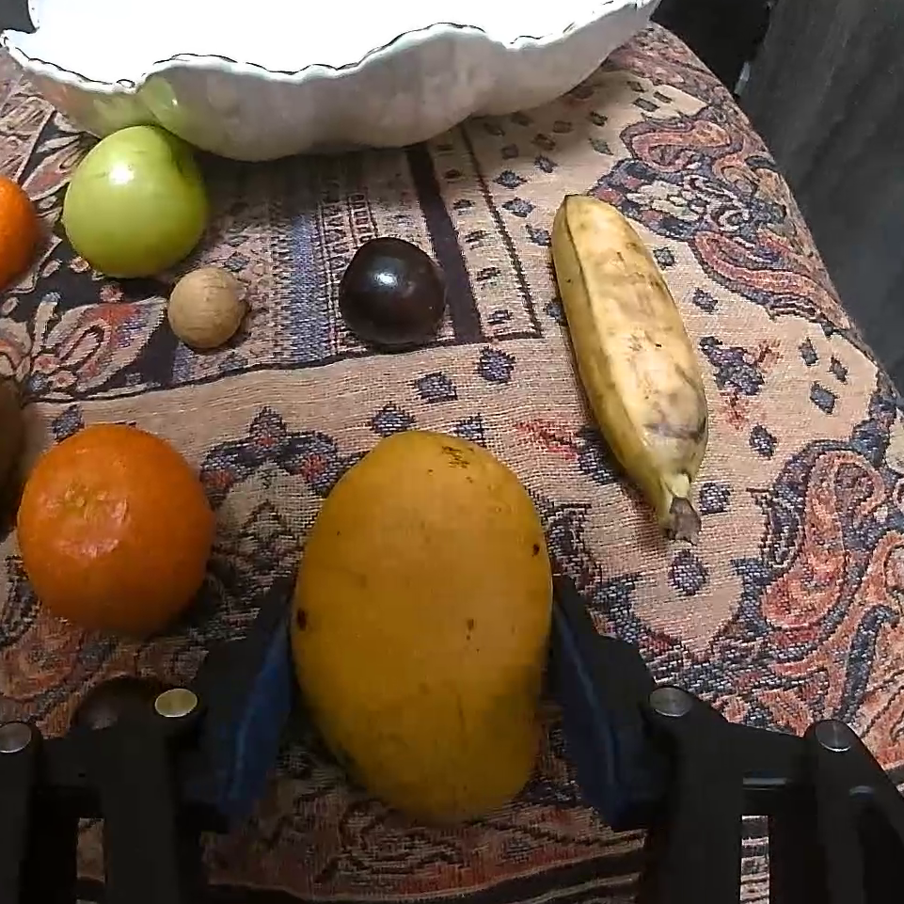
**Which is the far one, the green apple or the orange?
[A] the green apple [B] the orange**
[A] the green apple

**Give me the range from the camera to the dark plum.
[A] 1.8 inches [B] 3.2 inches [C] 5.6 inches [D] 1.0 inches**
[C] 5.6 inches

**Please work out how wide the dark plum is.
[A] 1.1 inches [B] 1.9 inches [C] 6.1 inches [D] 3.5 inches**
[A] 1.1 inches

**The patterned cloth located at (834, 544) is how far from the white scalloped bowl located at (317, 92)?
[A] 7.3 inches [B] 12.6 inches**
[A] 7.3 inches

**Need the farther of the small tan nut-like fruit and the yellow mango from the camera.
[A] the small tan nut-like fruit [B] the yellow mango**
[A] the small tan nut-like fruit

